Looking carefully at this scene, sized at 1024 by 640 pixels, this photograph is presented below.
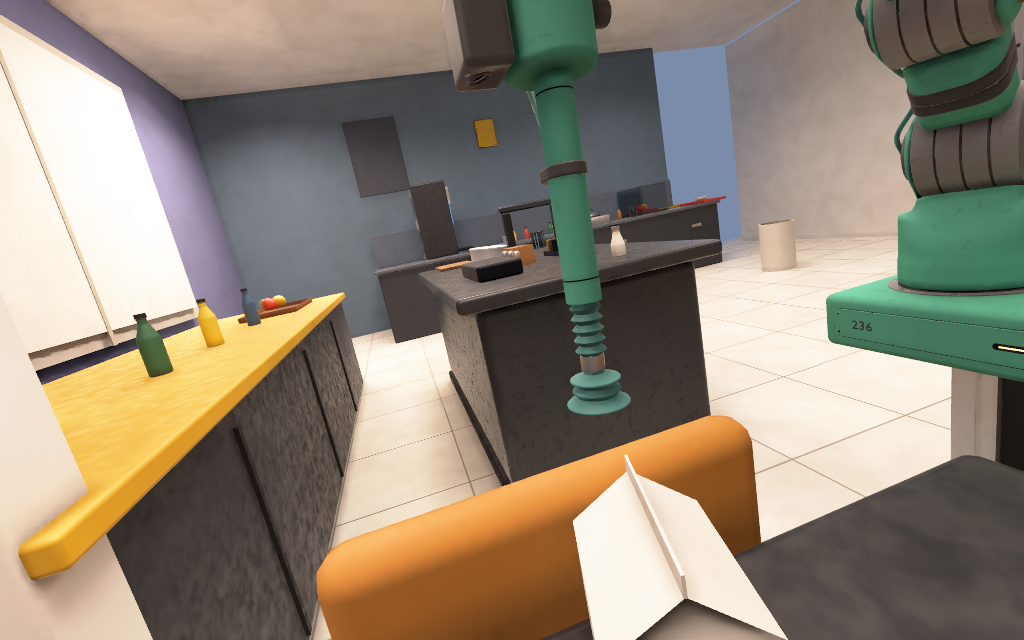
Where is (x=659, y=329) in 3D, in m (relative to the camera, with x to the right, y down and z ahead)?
(0.588, 0.038, 1.737)

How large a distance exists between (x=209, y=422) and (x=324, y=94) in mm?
6079

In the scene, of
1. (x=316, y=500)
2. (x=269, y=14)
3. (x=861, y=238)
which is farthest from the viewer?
(x=861, y=238)

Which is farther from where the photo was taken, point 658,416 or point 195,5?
point 195,5

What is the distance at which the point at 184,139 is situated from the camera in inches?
203.65

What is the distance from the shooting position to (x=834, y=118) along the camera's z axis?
6.148 metres

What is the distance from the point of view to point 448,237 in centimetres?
567.3

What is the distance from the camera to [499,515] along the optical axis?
0.384 metres

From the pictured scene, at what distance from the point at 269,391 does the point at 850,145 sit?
7.626 m

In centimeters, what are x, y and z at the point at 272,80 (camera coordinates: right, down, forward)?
(-294.4, -294.4, 535.3)

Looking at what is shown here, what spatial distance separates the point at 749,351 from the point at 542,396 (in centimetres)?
189.9

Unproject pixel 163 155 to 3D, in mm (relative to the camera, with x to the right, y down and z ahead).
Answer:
(-3627, -1712, 4532)

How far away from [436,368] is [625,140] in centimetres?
517.5

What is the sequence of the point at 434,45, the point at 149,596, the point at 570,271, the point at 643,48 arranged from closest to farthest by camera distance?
the point at 570,271 → the point at 149,596 → the point at 434,45 → the point at 643,48

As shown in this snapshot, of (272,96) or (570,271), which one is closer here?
(570,271)

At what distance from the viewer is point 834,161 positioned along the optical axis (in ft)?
20.641

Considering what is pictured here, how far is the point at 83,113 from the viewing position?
3171 millimetres

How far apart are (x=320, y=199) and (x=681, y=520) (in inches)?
257.24

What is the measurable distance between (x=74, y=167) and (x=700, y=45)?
27.151ft

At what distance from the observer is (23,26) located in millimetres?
2961

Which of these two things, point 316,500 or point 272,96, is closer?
point 316,500

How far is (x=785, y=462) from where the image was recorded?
1.696 m

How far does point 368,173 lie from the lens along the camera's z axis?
238.19 inches
